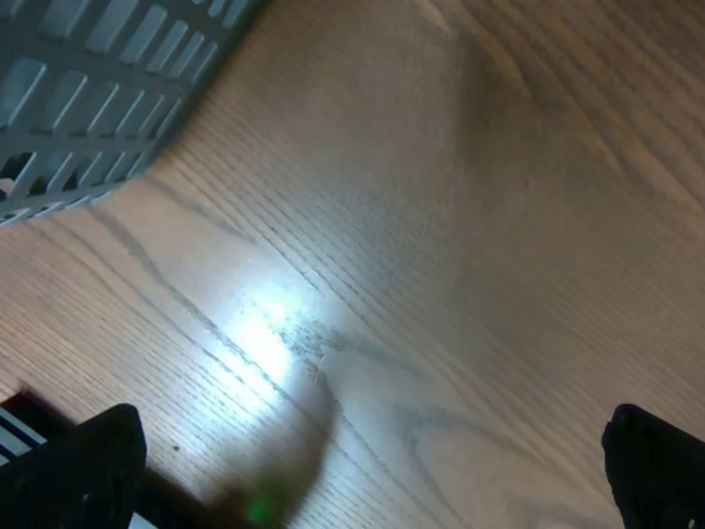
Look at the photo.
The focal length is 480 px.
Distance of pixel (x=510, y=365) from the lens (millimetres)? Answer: around 323 mm
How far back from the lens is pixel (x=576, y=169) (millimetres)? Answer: around 295 mm
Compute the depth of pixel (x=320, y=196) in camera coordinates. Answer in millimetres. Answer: around 317 mm
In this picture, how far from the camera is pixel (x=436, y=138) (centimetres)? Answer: around 30 cm
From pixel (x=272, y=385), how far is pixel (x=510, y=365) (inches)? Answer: around 7 in
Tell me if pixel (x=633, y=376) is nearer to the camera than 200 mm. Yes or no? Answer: no
